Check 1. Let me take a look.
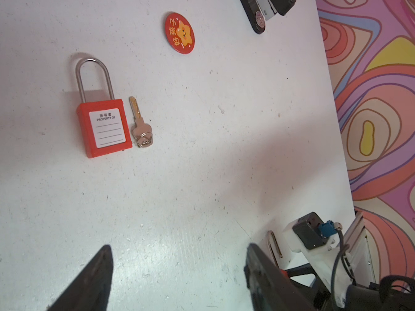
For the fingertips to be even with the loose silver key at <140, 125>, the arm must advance one hundred forty-nine millimetres.
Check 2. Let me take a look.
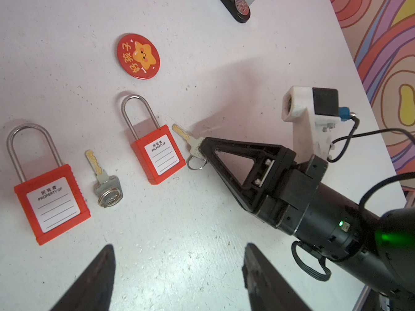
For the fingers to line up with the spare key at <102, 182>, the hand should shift seventy millimetres left.
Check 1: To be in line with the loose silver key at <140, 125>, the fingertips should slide forty millimetres left.
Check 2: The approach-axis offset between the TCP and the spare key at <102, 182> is ninety-five millimetres.
